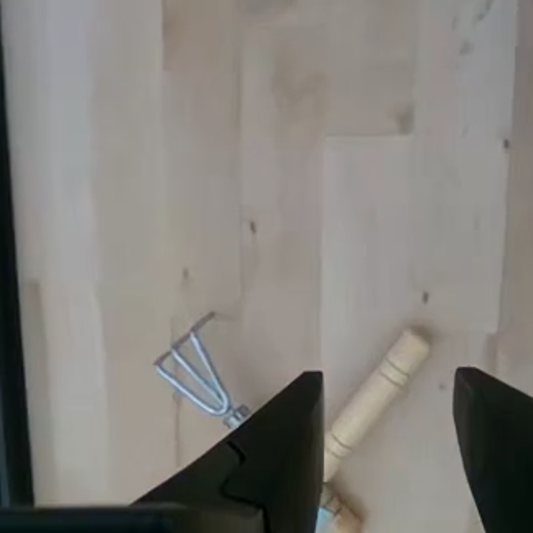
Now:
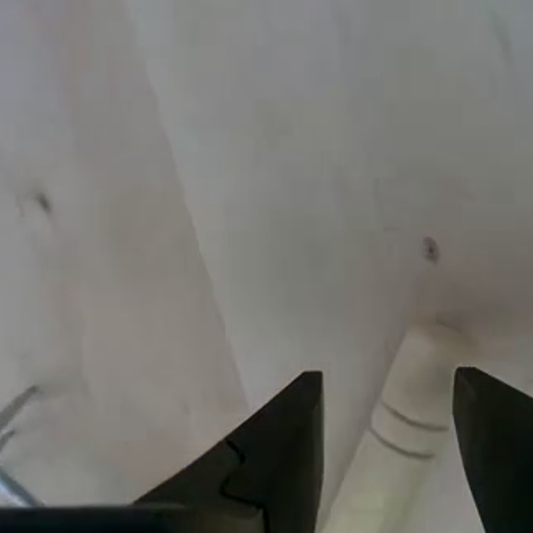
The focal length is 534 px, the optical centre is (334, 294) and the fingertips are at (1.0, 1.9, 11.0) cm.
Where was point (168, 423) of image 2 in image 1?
[282, 351]
